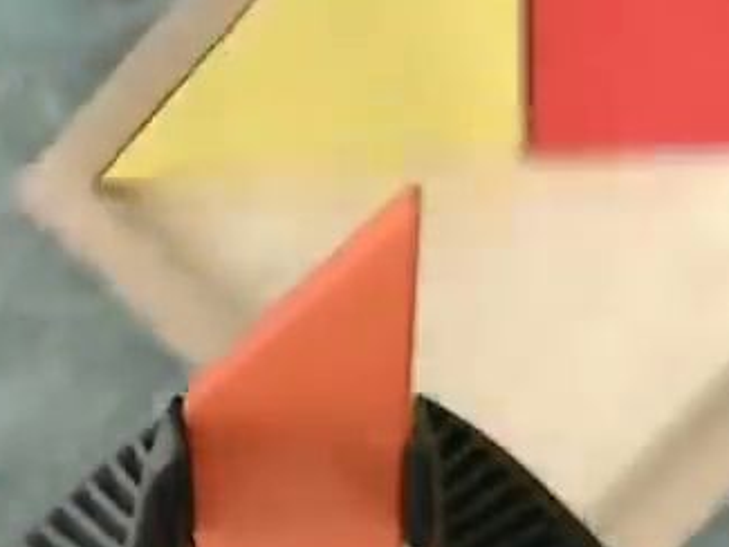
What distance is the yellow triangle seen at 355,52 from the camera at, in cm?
16.0 cm
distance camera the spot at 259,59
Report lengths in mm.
160 mm
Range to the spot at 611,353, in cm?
16.7 cm
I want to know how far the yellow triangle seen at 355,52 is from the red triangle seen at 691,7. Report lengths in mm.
50 mm
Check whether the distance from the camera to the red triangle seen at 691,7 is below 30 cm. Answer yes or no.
Yes
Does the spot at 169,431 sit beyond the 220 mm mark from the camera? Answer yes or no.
No
